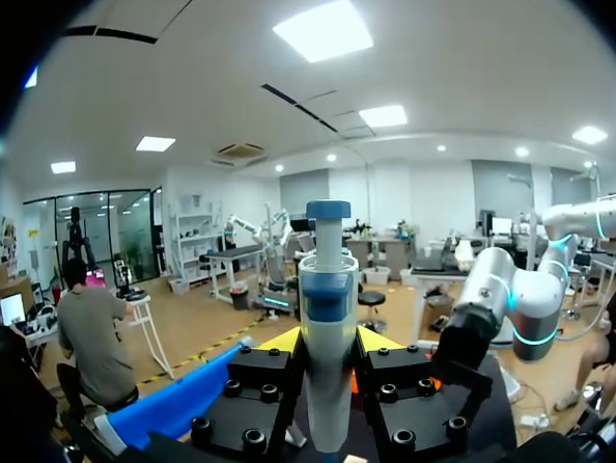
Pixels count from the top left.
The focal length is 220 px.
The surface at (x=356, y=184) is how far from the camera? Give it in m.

5.48

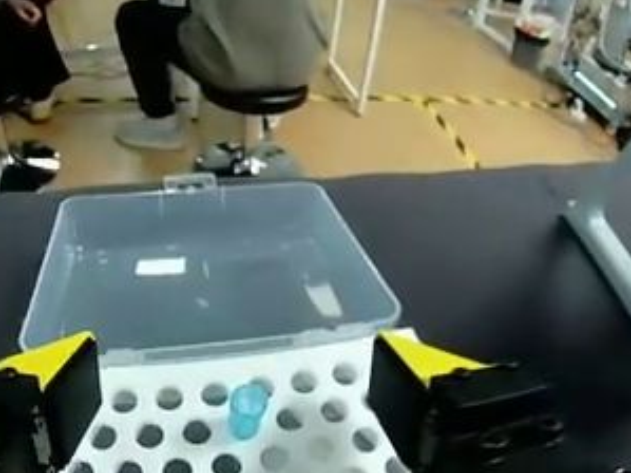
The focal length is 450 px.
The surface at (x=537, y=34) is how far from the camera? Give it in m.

2.48

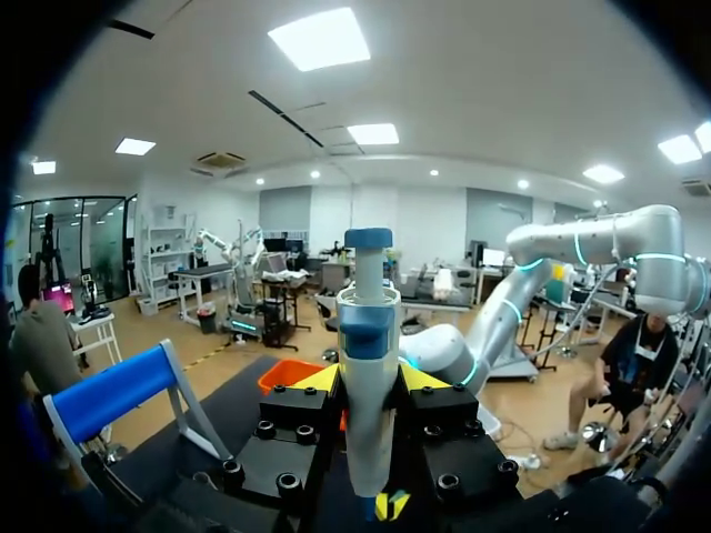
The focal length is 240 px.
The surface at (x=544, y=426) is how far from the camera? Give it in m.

1.11

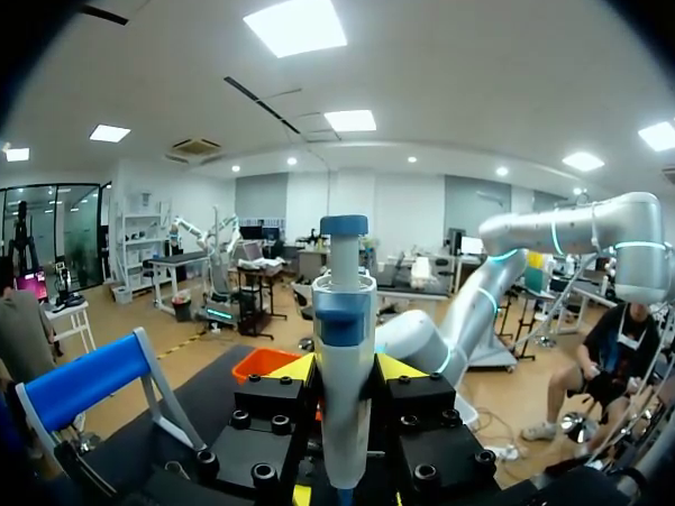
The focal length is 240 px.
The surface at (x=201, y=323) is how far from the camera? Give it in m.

2.54

